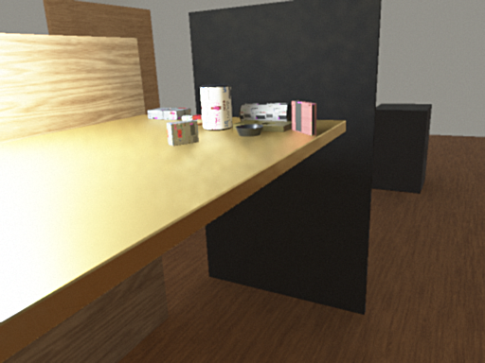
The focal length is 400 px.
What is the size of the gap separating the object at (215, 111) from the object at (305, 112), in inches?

6.2

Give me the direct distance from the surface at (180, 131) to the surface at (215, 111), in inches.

6.6

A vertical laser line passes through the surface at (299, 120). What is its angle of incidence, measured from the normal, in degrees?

90

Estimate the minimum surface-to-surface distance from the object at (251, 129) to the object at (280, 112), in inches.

4.2

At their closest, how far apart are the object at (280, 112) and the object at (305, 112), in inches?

3.1

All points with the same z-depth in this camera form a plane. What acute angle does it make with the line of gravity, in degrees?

17

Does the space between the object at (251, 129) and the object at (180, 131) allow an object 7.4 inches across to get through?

no

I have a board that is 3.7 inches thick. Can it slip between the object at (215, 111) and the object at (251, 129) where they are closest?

no

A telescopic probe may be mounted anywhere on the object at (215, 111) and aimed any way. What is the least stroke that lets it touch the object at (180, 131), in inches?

4.7

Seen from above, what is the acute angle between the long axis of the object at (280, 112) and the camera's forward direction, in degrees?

70

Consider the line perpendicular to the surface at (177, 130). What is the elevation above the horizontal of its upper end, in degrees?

0

